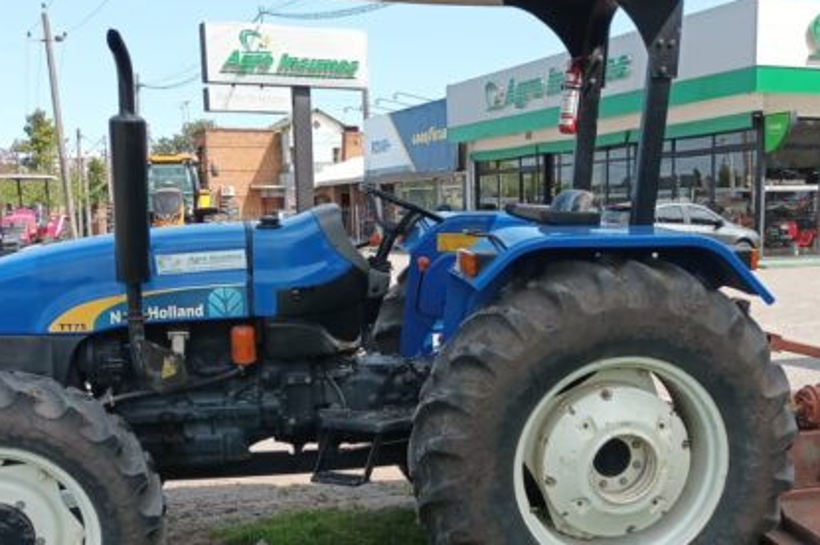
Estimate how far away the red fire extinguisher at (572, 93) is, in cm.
430.9
